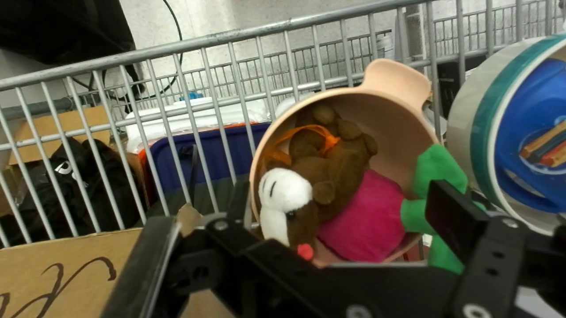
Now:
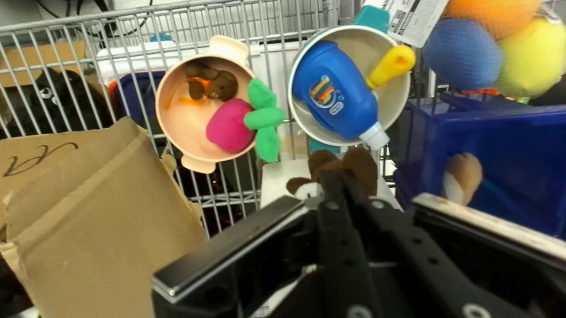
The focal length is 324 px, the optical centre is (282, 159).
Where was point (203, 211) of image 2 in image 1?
out of view
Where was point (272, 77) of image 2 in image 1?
hidden
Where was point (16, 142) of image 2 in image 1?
[15, 257]
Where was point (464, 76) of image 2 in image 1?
out of view
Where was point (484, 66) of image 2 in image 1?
out of view
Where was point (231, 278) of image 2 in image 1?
on the gripper
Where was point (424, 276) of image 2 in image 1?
on the gripper
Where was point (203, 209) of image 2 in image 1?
out of view
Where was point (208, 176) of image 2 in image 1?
hidden
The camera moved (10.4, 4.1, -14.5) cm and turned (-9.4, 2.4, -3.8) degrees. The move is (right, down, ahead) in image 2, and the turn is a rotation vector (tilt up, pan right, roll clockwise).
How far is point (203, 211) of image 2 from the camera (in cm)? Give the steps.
Match in image 1: out of view, so can't triangulate
Depth by eye ≈ 47.1 cm
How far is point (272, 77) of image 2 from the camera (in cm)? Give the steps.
Match in image 1: hidden, so can't triangulate
Depth by eye ≈ 38.9 cm
